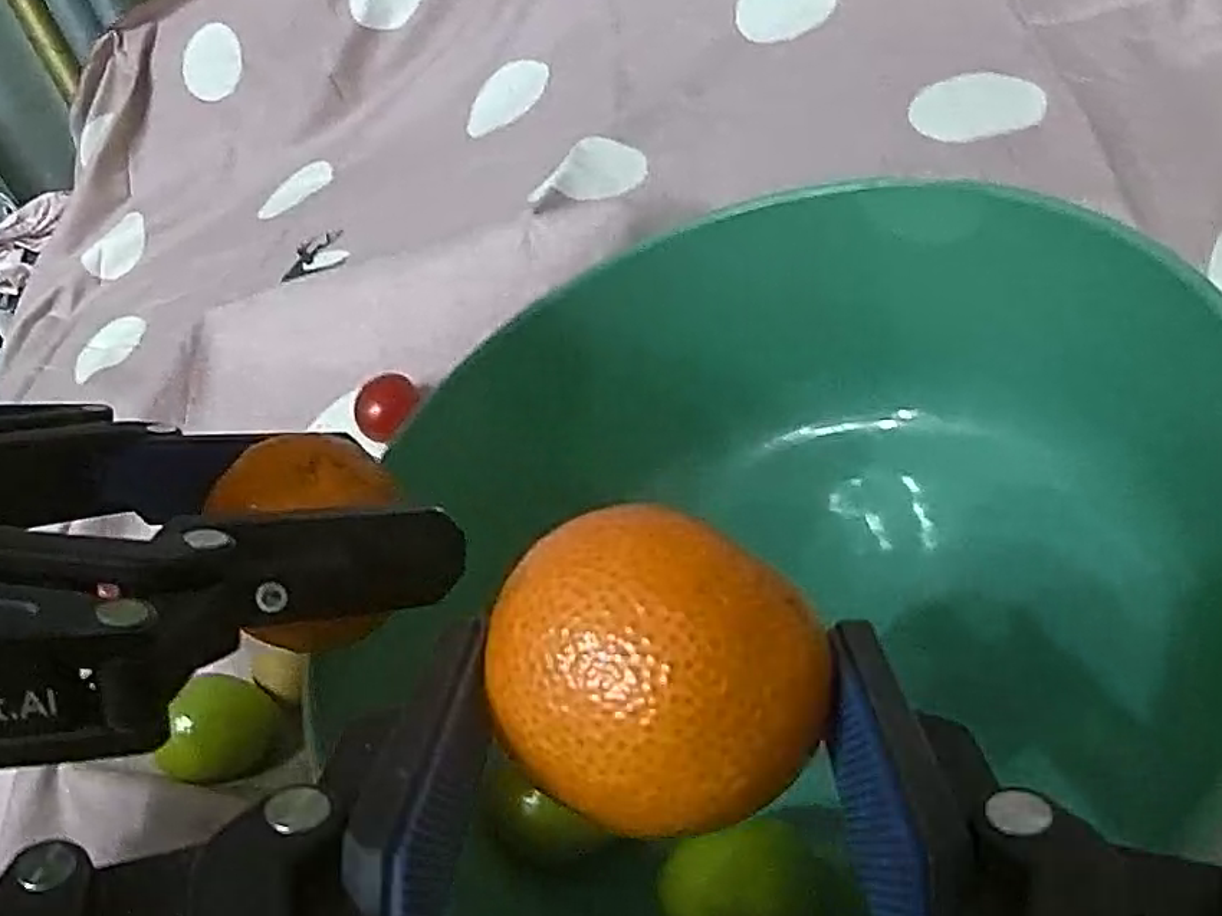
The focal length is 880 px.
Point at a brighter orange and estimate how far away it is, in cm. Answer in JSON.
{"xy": [657, 672], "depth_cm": 9.4}
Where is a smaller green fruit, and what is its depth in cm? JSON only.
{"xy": [226, 729], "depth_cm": 24.0}
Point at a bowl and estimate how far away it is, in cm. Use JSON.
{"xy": [1008, 437], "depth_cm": 23.0}
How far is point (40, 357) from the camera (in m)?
0.61
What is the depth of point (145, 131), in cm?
68.5
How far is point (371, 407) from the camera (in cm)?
35.0
